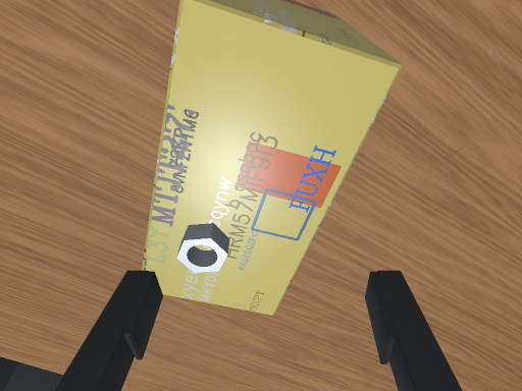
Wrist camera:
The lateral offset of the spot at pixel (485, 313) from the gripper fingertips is 0.160 meters right.
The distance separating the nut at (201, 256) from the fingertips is 0.021 meters.
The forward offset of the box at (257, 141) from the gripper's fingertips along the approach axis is 0.006 meters.
